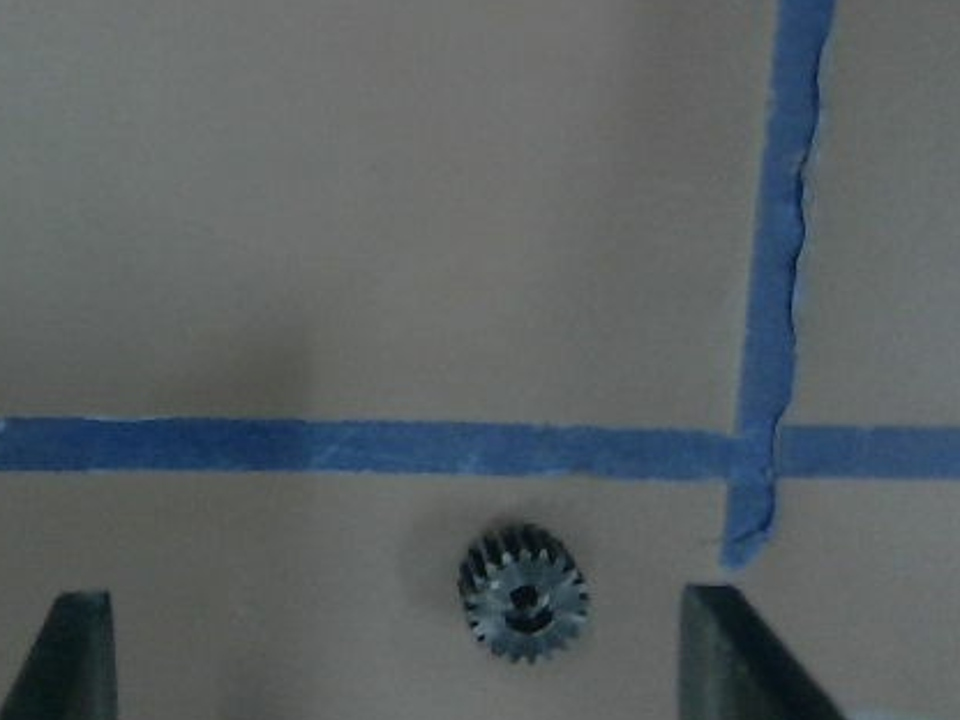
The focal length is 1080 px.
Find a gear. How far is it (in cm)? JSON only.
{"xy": [525, 598], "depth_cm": 20.7}
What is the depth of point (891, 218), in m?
0.20
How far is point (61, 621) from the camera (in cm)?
13.3
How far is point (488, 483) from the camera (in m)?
0.20
